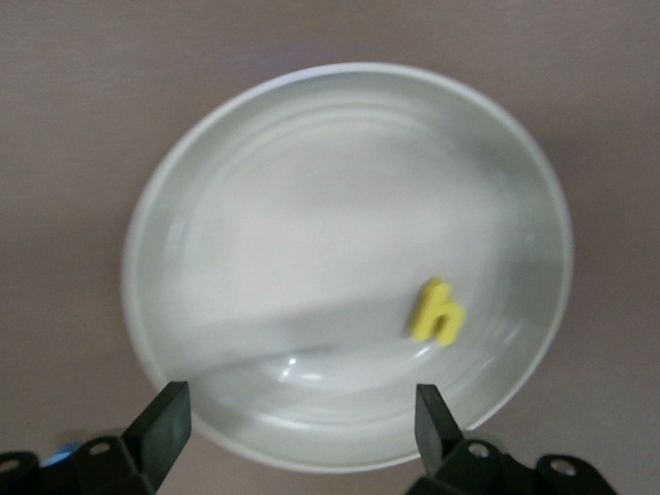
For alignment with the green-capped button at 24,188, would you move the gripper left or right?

I can't find the green-capped button in this picture.

